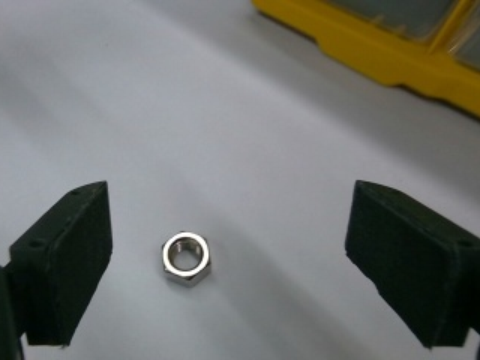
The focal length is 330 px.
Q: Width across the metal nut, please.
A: The real-world width of the metal nut is close to 2.0 centimetres.
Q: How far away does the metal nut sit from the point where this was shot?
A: The z-distance from the camera to the metal nut is 14.7 centimetres.
